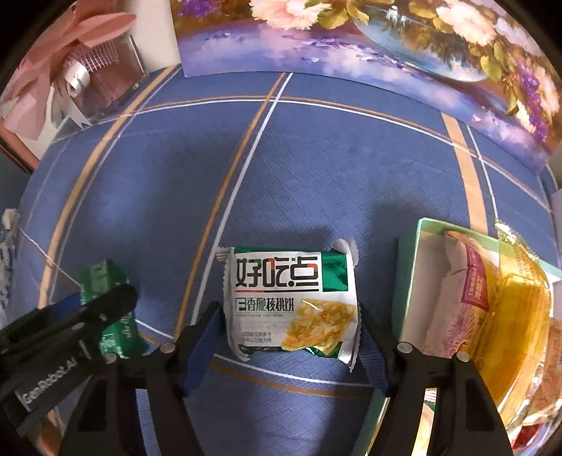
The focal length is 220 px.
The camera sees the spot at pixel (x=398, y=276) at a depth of 11.7 cm.
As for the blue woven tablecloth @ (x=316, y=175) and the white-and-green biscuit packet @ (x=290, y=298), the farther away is the blue woven tablecloth.
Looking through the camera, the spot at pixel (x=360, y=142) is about 15.8 cm away.
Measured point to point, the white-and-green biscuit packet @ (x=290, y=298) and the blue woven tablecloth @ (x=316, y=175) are 9.4 cm apart.
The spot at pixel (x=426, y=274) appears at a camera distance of 11.7 cm.
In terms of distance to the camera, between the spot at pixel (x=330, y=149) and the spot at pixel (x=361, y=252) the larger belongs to the spot at pixel (x=330, y=149).
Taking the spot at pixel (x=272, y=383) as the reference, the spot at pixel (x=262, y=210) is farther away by 3.3 cm.
